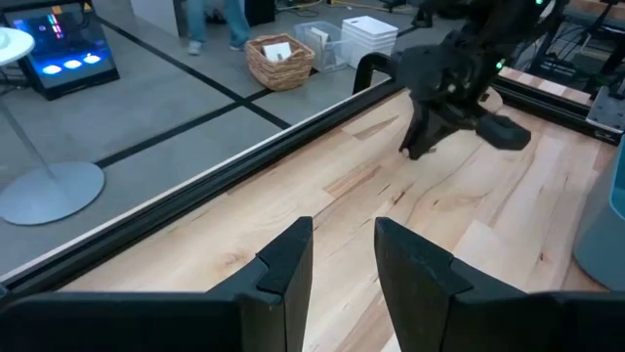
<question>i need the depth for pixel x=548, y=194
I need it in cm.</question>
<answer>Depth: 42 centimetres.</answer>
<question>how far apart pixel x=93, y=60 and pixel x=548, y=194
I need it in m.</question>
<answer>That's roughly 3.13 metres.</answer>
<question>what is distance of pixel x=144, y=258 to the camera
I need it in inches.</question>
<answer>Its depth is about 12 inches.</answer>
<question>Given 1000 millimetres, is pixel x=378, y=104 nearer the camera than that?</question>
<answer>Yes</answer>
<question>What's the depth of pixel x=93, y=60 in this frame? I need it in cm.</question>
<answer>Looks like 252 centimetres.</answer>
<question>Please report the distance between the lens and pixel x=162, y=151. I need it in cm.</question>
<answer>Somewhere near 196 centimetres.</answer>
